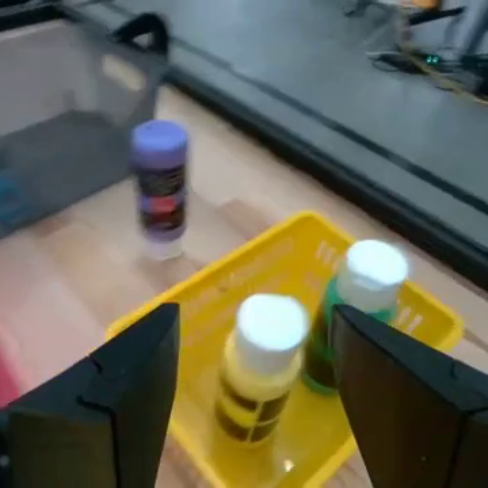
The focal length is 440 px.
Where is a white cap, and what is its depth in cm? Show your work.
Position in the image: (273, 324)
Endpoints: (265, 373), (276, 294)
Apparent size = √((276 − 265)² + (373 − 294)²) = 80 px
Physical size ≈ 3.2 cm
Depth = focal length × physical size ÷ apparent size = 440 × 3.2 ÷ 80 = 17.6 cm
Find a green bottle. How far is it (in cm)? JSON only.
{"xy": [369, 279], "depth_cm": 19.2}
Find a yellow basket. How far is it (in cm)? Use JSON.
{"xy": [285, 263], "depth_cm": 29.2}
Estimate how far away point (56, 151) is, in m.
0.313
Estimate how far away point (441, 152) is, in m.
2.049
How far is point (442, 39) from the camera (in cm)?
289.4
